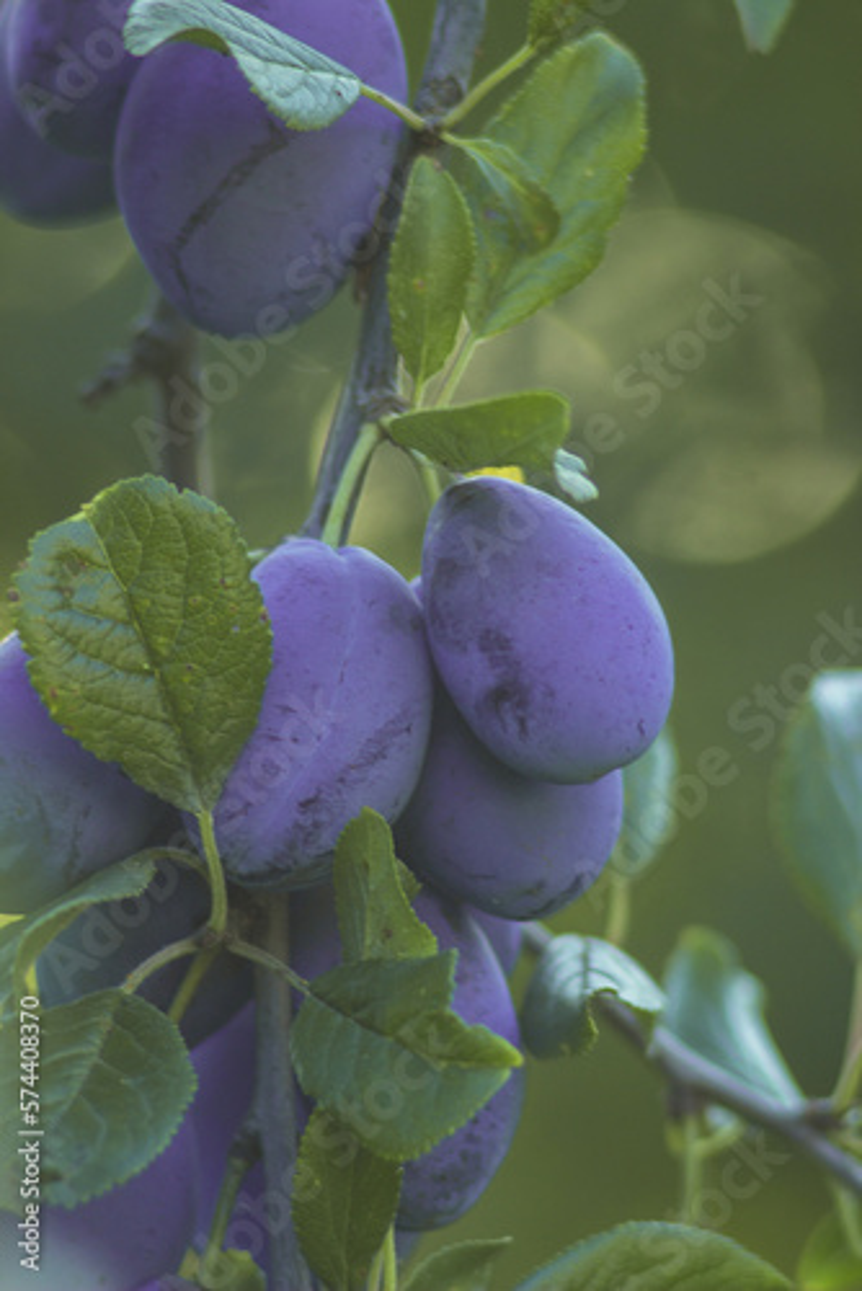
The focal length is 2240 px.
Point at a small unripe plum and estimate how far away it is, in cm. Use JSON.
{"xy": [326, 713], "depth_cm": 28.5}
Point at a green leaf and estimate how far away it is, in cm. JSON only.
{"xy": [148, 636], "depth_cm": 27.5}
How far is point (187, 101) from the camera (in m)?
0.319
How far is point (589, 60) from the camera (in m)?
0.320
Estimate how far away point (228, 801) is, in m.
0.282
